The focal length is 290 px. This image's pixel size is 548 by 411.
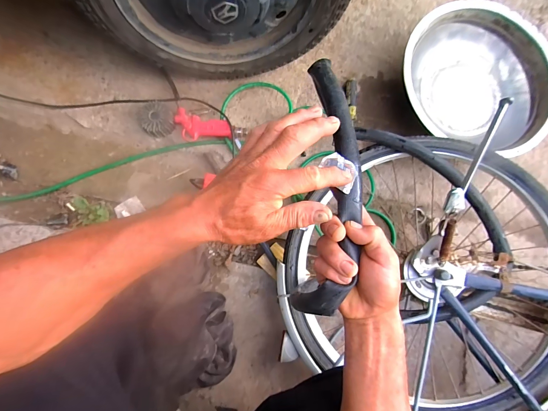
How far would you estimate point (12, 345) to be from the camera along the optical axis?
233 mm

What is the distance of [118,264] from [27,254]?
0.07 meters

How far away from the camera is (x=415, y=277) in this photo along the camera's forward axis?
0.51m

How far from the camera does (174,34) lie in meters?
0.57

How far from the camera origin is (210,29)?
0.51 meters

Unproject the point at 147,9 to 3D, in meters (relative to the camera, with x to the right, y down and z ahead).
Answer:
(-0.214, -0.332, 0.516)

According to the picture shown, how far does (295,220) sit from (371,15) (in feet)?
2.44

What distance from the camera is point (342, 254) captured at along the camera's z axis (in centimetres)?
28.9

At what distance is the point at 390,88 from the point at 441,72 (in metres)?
0.14

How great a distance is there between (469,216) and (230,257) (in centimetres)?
59.7

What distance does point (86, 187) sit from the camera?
26.05 inches

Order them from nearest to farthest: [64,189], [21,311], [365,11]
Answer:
[21,311]
[64,189]
[365,11]

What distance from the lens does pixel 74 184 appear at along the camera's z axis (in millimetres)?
660

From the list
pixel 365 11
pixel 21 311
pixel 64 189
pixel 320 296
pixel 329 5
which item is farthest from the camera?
pixel 365 11

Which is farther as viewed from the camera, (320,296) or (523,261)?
(523,261)

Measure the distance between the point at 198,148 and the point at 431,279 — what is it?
54.8cm

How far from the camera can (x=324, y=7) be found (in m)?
0.52

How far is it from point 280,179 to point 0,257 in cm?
23.2

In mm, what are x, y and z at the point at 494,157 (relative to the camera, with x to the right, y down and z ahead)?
(441, -95, 553)

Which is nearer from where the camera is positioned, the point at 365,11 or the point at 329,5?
the point at 329,5

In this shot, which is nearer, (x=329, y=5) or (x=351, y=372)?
(x=351, y=372)

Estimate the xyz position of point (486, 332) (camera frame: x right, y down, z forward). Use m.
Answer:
(0.527, 0.317, 0.672)

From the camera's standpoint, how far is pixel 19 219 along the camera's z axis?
0.63m
